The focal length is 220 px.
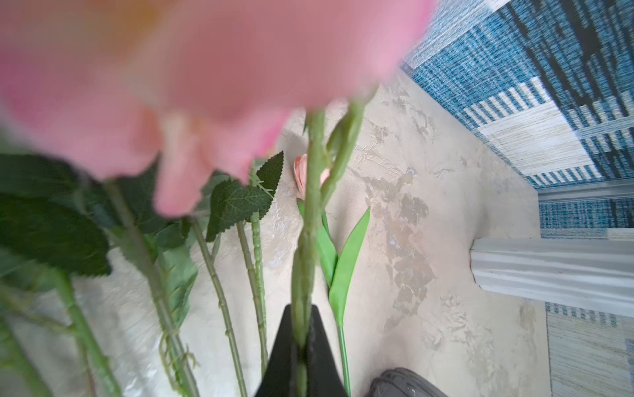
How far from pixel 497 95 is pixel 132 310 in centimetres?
54.8

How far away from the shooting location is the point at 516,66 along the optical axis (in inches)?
12.97

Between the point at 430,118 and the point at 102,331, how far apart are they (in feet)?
1.44

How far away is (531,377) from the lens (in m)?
0.43

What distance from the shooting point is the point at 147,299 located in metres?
0.15

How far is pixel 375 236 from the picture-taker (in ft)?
0.87

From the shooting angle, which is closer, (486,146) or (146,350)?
(146,350)

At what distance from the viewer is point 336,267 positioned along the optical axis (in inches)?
8.51

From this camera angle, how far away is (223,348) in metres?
0.17

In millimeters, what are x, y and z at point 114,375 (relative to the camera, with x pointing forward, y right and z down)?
(137, -118, 106)

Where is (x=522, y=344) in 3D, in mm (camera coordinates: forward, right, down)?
(429, 418, 274)

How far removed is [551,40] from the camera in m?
0.29

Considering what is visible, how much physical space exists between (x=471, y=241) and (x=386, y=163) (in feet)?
0.75

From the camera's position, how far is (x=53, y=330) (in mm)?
127

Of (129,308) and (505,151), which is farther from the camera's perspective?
(505,151)

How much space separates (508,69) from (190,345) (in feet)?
1.67

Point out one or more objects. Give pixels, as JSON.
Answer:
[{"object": "blurred pink bloom", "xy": [205, 68]}]
